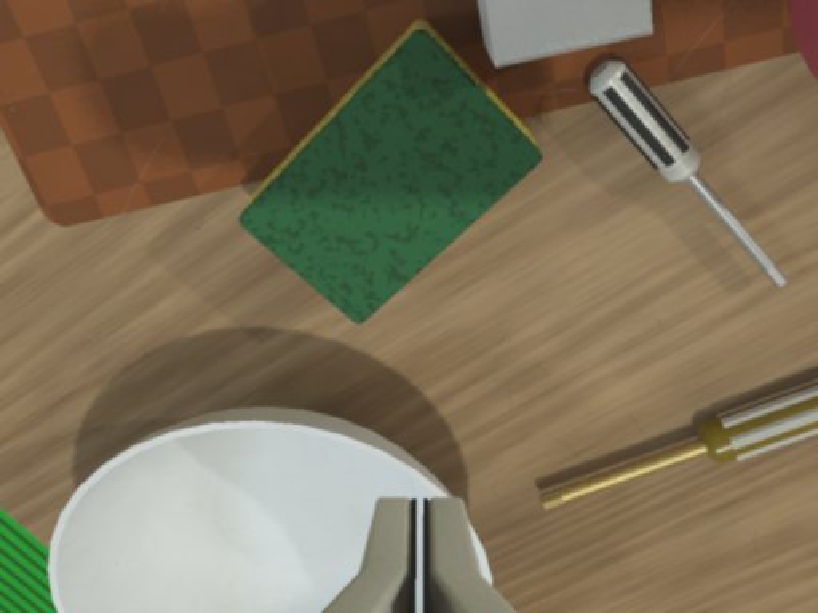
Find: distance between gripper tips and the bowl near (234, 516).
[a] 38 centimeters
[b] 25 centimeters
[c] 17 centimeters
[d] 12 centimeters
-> [b] 25 centimeters
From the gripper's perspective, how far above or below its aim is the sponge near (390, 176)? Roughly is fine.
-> up: 1 centimeter
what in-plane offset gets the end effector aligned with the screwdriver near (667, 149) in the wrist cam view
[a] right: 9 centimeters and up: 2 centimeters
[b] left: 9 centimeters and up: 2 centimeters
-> [a] right: 9 centimeters and up: 2 centimeters
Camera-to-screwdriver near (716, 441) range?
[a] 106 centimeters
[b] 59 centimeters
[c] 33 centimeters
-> [c] 33 centimeters
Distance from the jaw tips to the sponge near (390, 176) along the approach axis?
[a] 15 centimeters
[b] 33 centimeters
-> [a] 15 centimeters
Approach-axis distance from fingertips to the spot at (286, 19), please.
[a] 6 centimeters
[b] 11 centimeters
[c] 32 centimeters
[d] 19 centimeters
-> [d] 19 centimeters
